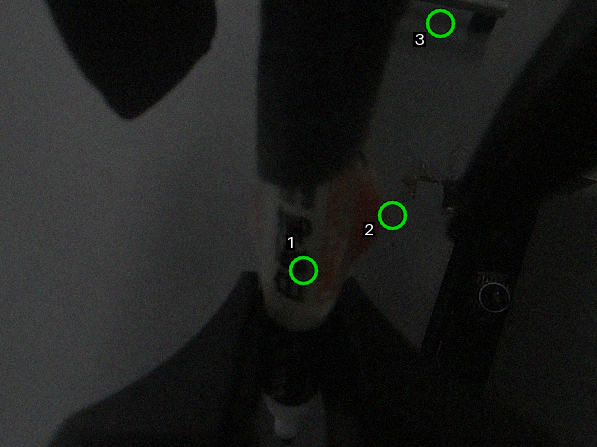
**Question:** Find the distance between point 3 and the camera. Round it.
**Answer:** About 109 centimeters.

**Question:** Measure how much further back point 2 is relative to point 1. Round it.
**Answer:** About 93 centimeters.

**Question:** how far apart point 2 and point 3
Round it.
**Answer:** About 48 centimeters.

